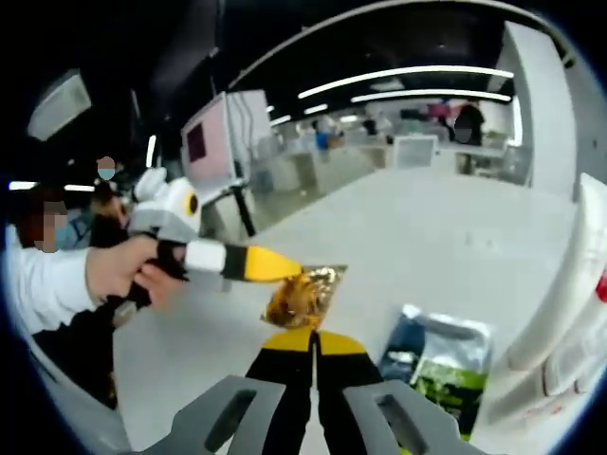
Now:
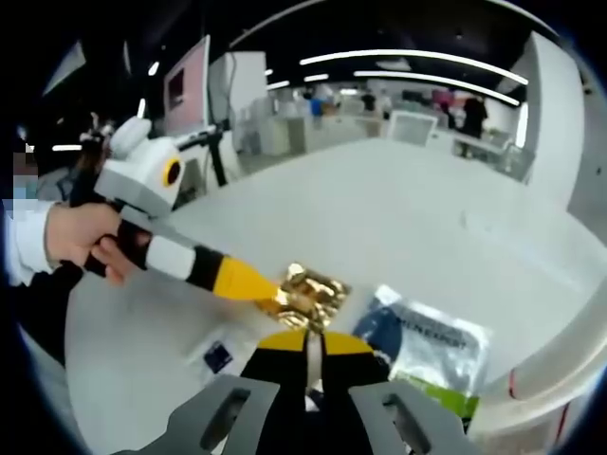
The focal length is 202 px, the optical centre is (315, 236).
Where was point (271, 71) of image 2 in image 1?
[272, 107]
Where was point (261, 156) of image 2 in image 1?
[274, 194]
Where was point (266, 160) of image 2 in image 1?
[282, 200]
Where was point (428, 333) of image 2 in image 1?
[443, 333]
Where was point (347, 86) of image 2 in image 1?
[346, 113]
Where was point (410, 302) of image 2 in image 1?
[428, 314]
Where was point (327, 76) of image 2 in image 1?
[326, 106]
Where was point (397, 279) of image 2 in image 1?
[417, 298]
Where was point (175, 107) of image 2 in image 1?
[198, 159]
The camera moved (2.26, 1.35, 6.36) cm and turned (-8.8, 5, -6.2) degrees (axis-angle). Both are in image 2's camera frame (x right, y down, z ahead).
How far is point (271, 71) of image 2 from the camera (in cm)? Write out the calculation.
Match in image 1: (272, 107)
Lens distortion: too large to triangulate
Depth by eye ≈ 339.4 cm
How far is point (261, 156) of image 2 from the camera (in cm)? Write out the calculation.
Match in image 1: (274, 194)
Lens distortion: too large to triangulate
Depth by eye ≈ 329.6 cm
